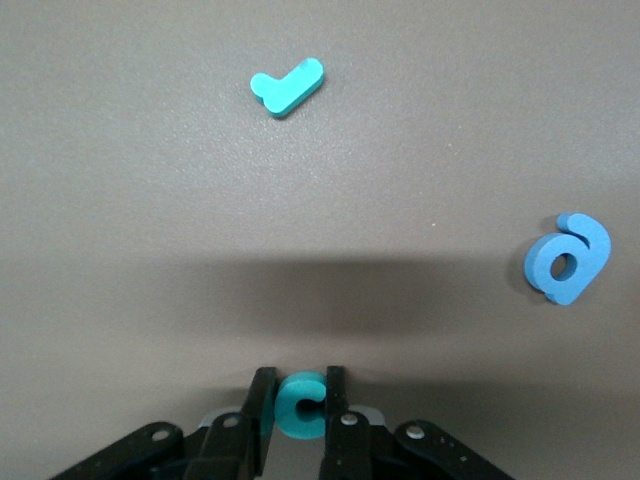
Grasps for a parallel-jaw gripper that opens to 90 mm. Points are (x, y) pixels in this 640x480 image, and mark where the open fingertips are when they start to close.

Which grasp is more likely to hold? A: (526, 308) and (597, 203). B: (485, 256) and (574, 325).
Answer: A

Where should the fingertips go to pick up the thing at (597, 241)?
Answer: [[517, 218], [603, 291]]

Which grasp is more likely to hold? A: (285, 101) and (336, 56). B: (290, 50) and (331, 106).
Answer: B

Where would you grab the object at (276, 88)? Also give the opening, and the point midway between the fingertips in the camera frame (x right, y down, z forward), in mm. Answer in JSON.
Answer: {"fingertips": [[257, 41], [320, 126]], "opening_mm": 39, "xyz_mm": [-13, -60, 145]}

